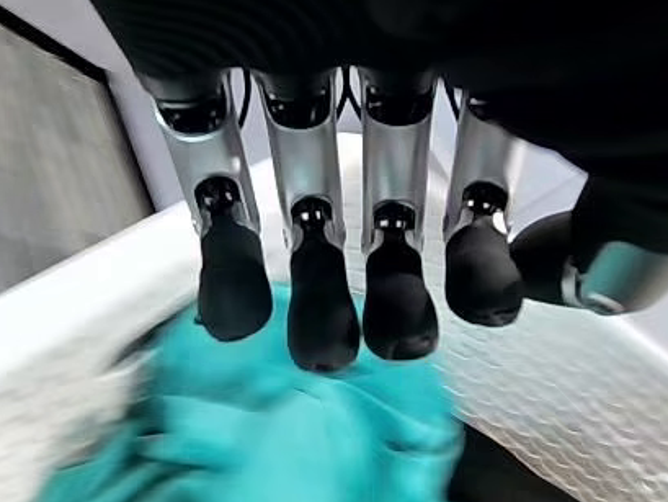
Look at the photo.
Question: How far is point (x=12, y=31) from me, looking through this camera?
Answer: 1.431 metres, roughly.

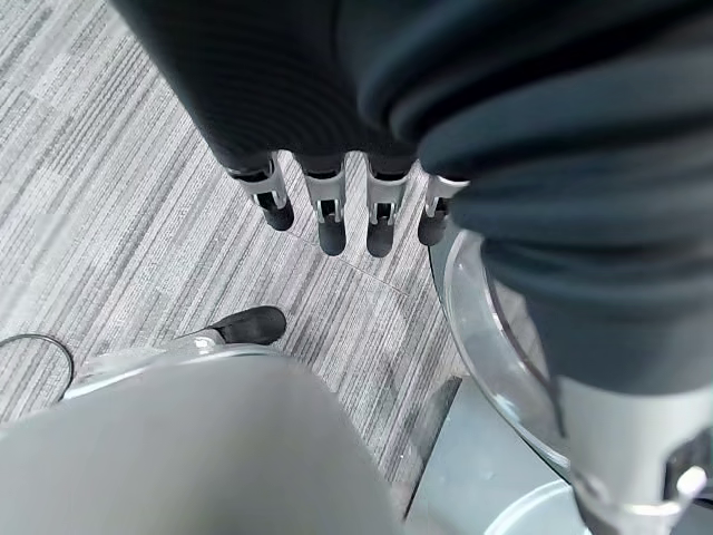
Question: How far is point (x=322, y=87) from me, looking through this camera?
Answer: 0.074 metres, roughly.

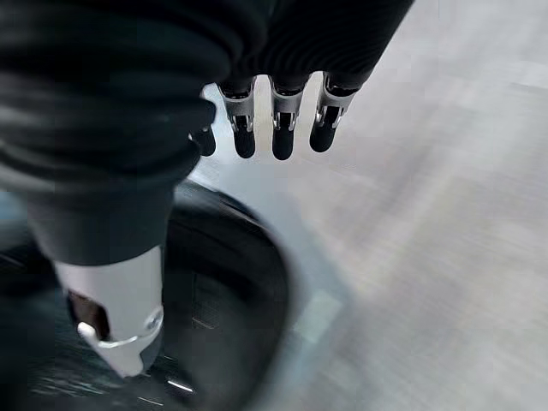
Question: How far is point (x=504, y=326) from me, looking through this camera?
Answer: 0.180 metres, roughly.

